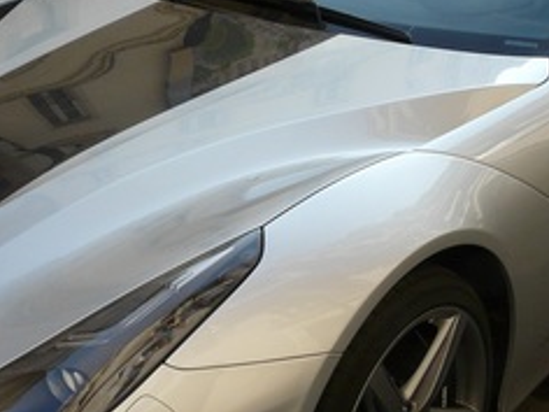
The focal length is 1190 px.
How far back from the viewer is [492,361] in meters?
2.83

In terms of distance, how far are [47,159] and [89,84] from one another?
1.36 ft

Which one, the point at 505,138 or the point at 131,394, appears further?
the point at 505,138

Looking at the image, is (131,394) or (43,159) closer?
(131,394)

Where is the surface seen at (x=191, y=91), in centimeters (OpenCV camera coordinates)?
(-20, -28, 294)

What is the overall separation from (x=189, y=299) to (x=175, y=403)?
0.70 feet

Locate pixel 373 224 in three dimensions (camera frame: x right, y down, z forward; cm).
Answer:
(20, 4, 241)

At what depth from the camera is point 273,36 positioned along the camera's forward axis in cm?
324

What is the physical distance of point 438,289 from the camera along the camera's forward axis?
2.52 metres

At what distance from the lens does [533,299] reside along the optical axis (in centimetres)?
287

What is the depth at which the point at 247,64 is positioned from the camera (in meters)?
3.07

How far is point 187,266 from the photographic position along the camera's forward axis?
229 centimetres

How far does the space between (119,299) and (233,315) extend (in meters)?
0.22

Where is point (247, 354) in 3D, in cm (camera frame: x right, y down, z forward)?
(-5, 27, 218)

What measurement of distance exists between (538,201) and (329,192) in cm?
63

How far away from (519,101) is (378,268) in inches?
30.6

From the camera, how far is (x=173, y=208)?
2452mm

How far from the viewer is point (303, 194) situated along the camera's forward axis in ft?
8.02

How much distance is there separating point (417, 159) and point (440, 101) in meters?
0.29

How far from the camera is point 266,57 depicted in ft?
10.2
